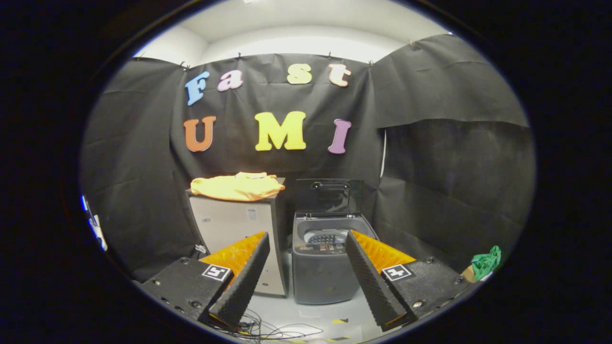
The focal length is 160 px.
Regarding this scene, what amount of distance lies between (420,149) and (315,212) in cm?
68.3

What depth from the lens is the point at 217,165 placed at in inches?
36.70

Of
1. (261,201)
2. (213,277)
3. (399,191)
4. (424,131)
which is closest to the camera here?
(213,277)

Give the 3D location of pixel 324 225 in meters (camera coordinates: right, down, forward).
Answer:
(0.070, 0.269, 0.747)

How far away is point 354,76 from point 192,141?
1277 millimetres

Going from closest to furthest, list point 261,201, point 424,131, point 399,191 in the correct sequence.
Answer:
point 261,201
point 424,131
point 399,191

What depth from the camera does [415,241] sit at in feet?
2.366

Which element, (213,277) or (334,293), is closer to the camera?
(213,277)

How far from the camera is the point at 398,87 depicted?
65.2 cm

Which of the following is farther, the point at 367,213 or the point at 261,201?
the point at 367,213

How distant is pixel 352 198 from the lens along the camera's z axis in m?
0.762

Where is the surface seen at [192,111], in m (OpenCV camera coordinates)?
(-0.834, -0.544, 0.778)

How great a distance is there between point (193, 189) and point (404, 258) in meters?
0.580

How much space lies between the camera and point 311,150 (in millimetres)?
1011

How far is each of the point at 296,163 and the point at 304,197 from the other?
1.190 feet

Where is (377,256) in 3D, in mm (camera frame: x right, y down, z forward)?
(51, 69, 97)

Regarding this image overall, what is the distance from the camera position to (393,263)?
82 millimetres

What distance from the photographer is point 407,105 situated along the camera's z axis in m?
0.643

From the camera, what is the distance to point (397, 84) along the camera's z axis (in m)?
0.660

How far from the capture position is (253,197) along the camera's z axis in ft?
1.382

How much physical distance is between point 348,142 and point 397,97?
1.622 ft

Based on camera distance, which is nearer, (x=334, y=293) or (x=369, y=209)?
(x=334, y=293)

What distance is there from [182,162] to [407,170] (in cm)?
152.7
